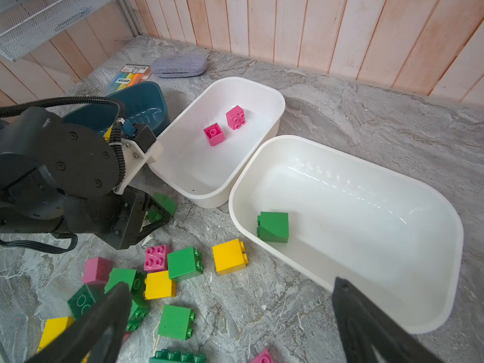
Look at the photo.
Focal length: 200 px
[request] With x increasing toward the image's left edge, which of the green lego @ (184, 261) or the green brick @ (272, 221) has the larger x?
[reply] The green lego.
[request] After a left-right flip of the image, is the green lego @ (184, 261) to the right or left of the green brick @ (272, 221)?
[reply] Right.
